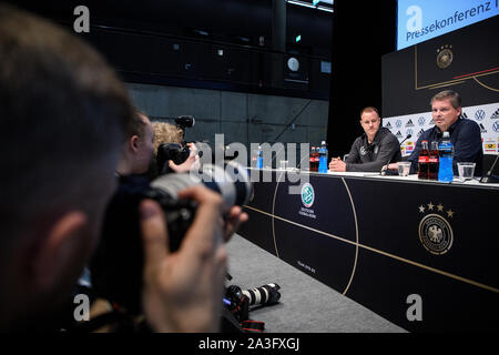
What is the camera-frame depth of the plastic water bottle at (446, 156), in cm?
178.4
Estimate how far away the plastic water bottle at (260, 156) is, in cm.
389.0
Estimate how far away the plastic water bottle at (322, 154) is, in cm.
281.8
